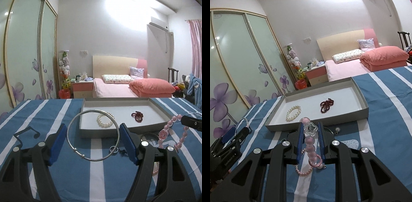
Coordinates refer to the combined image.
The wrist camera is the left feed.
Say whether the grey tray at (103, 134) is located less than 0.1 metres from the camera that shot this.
Nope.
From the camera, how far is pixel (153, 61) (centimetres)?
235.2 centimetres.
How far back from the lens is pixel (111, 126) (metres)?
0.297 metres.
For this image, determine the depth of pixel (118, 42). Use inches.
80.8 inches.
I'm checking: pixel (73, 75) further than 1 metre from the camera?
Yep.
